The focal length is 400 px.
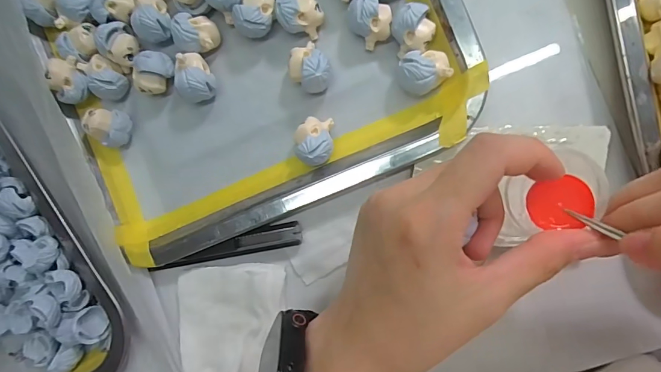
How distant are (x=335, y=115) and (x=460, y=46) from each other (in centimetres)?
8.1

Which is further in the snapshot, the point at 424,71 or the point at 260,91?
the point at 260,91

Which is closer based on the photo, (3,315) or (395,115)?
(395,115)

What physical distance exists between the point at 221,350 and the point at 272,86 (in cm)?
17.5

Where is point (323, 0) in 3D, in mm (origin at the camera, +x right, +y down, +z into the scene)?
(-4, -114, 242)

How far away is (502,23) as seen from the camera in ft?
0.772

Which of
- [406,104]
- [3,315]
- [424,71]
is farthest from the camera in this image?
[3,315]

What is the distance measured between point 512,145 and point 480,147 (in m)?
0.012

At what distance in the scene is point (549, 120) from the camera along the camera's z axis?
0.231 meters

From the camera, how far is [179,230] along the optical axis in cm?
25.7

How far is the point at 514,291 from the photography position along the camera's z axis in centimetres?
15.8

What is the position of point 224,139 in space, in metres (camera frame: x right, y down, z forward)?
(-0.069, -0.030, 0.256)

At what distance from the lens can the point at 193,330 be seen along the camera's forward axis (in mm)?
265

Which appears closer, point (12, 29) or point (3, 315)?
point (12, 29)

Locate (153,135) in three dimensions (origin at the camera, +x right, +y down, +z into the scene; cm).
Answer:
(-11.9, -3.4, 26.5)

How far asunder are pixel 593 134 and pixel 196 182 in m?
0.238

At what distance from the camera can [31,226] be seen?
0.872ft

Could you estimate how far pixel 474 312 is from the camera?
0.157 m

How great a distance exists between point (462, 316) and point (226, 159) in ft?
0.560

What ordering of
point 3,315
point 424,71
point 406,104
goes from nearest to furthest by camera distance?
point 424,71 → point 406,104 → point 3,315

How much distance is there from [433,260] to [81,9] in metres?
0.261

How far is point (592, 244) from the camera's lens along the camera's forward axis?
0.511 feet

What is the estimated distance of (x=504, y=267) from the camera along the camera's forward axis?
157 mm
